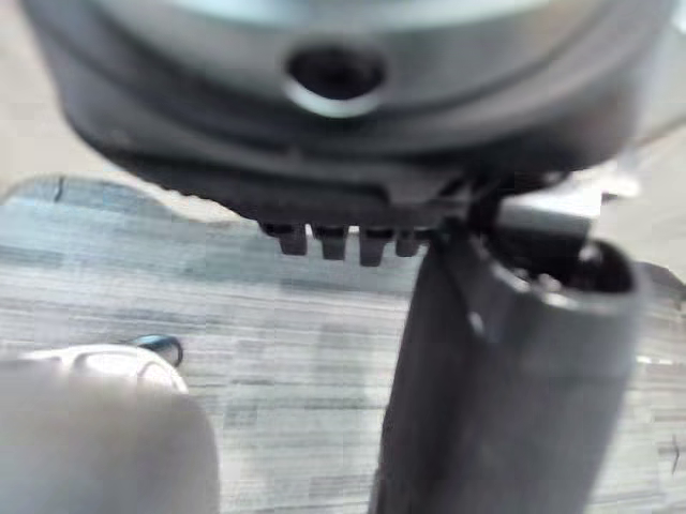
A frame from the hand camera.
Please tell me the depth of the surface at column 581, row 90 as seen from the camera. Use inches. -> 1.8
Camera distance of the surface at column 203, row 71? Use inches. -> 1.8
Calculate the distance from the surface at column 103, row 237 to the surface at column 581, row 90. Use inches. -> 28.8
Report the point-to-point distance between the surface at column 394, row 225 and the surface at column 108, row 58. Use inches. -> 2.2
